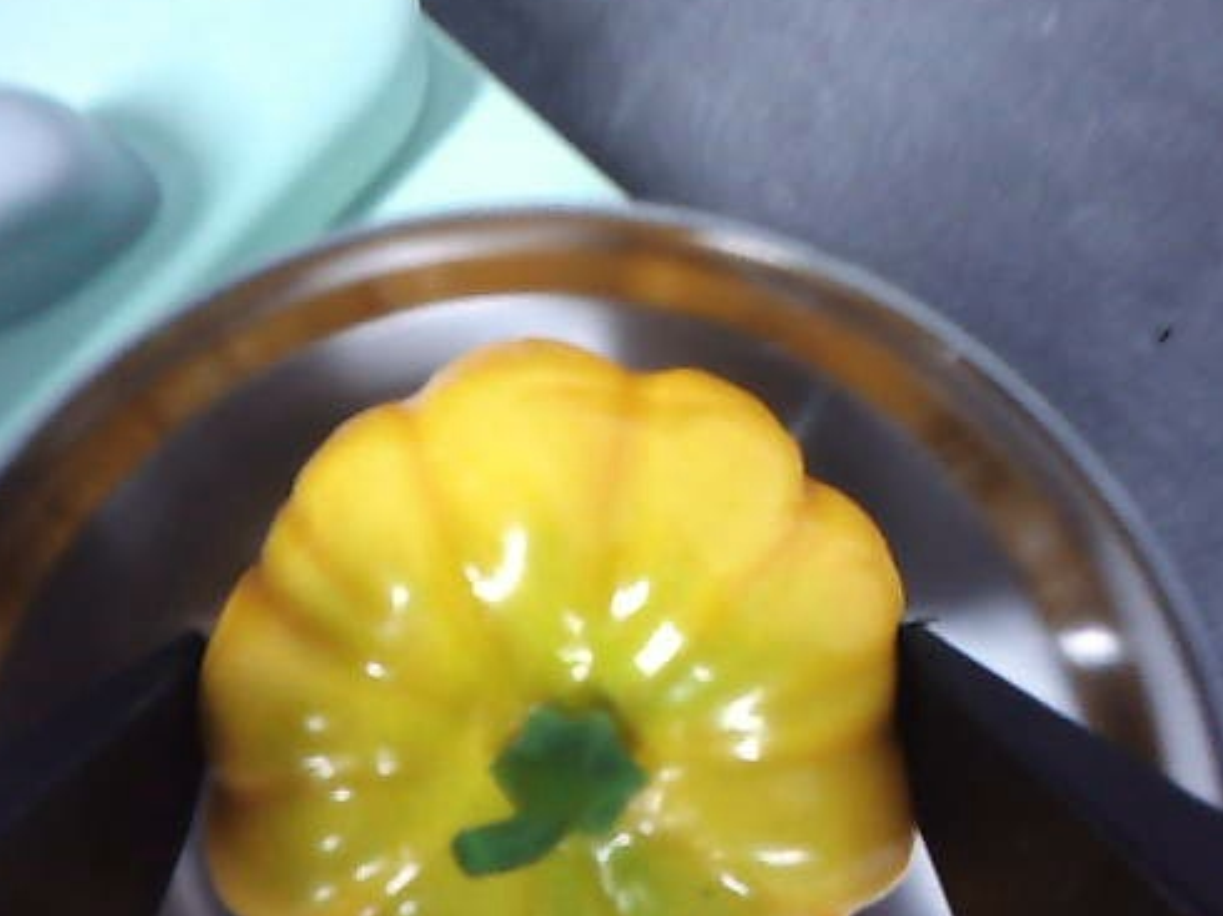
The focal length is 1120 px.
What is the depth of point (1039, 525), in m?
0.13
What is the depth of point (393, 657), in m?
0.11
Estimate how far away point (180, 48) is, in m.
0.18
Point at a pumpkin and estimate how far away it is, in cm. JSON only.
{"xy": [570, 767], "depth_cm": 10.7}
